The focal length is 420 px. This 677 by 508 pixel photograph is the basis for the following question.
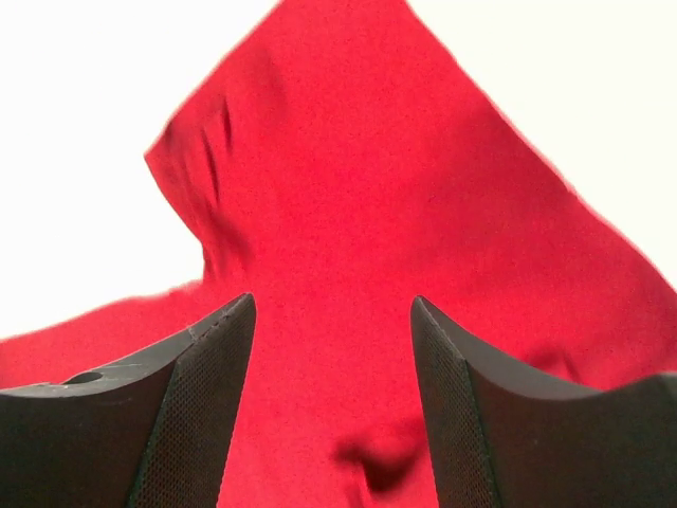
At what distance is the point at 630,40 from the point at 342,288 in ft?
0.67

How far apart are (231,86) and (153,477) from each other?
9.02 inches

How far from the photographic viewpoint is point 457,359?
0.09 meters

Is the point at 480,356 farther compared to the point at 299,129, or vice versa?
the point at 299,129

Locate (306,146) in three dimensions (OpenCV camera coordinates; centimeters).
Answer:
(-2.5, -6.3, 25.0)

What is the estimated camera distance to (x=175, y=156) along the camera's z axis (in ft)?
0.87

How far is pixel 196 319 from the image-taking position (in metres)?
0.29

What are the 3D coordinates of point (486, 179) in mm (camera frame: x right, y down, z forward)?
(78, -40, 234)

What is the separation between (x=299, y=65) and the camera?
240mm

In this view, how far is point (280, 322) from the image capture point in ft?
0.92

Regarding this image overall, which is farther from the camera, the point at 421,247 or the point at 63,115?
the point at 63,115

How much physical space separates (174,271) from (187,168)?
2.97 inches

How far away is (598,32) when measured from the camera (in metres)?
0.21

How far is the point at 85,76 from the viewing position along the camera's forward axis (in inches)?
10.72

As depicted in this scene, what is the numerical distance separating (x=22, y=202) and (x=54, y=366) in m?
0.13

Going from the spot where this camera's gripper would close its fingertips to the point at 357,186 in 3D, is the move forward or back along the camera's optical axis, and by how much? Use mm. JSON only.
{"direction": "forward", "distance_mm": 101}

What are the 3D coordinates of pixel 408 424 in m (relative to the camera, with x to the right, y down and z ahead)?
(0.041, 0.118, 0.280)

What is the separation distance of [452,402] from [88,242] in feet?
1.00

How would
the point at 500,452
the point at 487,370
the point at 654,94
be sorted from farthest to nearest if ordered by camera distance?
the point at 654,94, the point at 487,370, the point at 500,452

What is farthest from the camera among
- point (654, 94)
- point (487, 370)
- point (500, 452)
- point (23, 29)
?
point (23, 29)

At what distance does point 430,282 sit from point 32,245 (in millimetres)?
298

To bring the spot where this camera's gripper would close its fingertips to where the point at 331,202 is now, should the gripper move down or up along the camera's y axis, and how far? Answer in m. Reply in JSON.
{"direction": "up", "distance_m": 0.049}

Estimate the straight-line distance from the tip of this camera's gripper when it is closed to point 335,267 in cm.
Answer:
11.5

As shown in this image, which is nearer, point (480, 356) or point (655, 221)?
point (480, 356)

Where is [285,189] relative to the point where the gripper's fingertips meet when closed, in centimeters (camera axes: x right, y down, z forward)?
(-3.3, -5.7, 11.0)

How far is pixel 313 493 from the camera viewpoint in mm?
309

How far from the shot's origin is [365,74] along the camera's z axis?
235 mm
